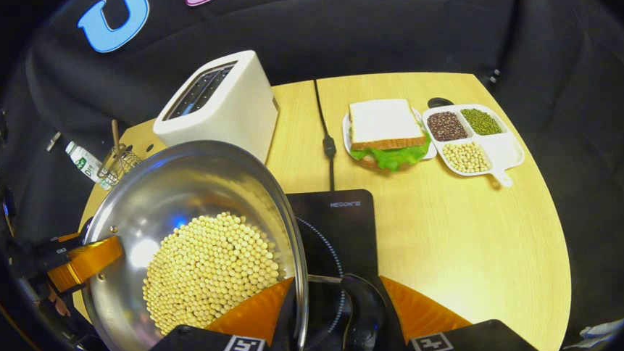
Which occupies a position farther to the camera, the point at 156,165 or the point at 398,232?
the point at 398,232

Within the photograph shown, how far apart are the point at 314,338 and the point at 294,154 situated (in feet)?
1.02

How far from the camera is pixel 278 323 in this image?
0.262 ft

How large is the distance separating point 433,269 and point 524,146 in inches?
11.29

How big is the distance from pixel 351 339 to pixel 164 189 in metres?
0.22

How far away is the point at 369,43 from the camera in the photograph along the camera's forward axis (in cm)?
53.4

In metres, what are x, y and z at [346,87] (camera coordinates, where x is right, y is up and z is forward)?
(0.073, 0.221, 0.480)

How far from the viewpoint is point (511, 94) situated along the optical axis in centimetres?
53.3

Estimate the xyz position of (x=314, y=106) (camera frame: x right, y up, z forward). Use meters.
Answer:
(0.004, 0.159, 0.463)

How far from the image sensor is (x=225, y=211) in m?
0.21

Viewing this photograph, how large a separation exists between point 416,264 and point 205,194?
0.24 m

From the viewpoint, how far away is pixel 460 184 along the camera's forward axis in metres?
0.27

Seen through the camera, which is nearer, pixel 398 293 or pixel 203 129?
pixel 398 293

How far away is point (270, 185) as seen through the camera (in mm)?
140

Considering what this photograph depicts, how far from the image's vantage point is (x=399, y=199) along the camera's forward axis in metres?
0.29

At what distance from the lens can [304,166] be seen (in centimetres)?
37.1

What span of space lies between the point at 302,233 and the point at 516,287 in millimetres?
276

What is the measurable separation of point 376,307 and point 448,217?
21.4 cm

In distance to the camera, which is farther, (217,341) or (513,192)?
(513,192)

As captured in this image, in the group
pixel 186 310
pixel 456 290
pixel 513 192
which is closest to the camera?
pixel 186 310

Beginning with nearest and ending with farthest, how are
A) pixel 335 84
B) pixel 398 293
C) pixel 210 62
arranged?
pixel 398 293, pixel 210 62, pixel 335 84

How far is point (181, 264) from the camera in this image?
187mm

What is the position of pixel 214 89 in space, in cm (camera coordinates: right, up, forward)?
(-14.2, 13.9, 29.6)
